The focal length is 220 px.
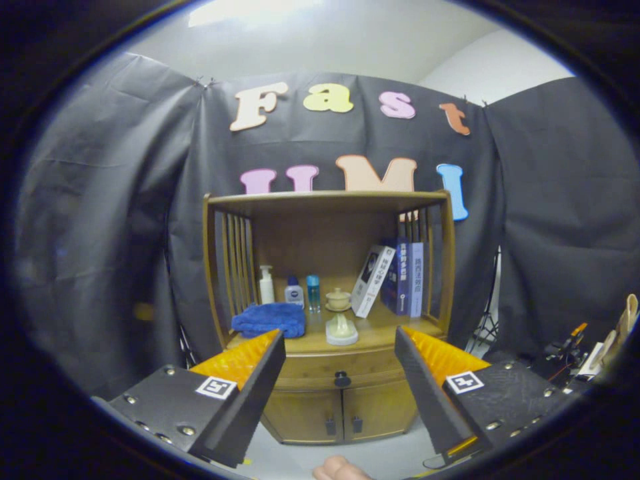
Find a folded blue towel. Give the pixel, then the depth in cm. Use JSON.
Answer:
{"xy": [268, 319], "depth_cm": 49.6}

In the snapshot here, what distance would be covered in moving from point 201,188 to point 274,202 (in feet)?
1.813

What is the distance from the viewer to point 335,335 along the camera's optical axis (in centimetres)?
46.0

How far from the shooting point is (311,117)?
0.904 meters

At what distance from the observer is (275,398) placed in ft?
1.213

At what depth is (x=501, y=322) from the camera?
875 millimetres

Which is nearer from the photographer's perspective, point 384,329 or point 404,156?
point 384,329

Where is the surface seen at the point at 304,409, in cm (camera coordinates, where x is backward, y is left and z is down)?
(-37.0, 5.2, 46.8)

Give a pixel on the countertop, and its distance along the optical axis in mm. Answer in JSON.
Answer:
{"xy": [374, 331], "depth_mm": 517}

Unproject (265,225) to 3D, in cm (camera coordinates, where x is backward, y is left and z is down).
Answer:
(-80.0, 20.6, -6.5)

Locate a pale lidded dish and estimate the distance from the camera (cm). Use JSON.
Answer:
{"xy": [339, 301], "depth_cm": 67.9}

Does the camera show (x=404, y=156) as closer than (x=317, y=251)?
No

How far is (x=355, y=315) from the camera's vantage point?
64.0 cm

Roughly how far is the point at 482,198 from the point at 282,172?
996 mm

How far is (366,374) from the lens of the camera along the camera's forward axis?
0.416 metres

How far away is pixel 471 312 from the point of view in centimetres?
91.0

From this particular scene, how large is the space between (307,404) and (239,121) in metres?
1.281

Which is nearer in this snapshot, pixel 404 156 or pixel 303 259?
pixel 303 259

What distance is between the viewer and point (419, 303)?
0.574 metres

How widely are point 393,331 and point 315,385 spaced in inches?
10.10

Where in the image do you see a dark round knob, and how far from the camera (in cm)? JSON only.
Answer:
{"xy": [342, 380], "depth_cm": 38.5}

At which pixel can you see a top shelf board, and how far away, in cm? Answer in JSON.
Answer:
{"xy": [329, 197], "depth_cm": 46.3}
